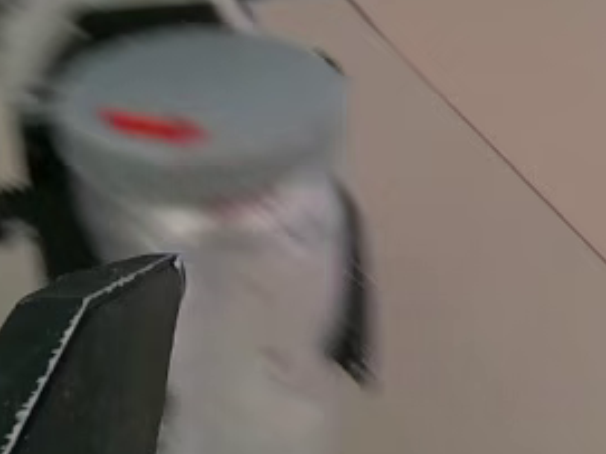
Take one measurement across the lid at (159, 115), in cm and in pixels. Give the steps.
Physical size: about 5.0 cm
Endpoints: (54, 115), (343, 115)
Size in the image = 343 - 54 = 289 px
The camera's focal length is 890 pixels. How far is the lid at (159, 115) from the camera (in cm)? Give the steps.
Distance = focal length * physical size / size in the image = 890 * 5.0 / 289 = 15.4 cm
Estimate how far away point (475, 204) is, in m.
0.485
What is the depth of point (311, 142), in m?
0.150
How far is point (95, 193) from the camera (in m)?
0.150
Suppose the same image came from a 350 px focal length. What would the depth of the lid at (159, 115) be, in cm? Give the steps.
Distance = focal length * physical size / size in the image = 350 * 5.0 / 289 = 6.1 cm
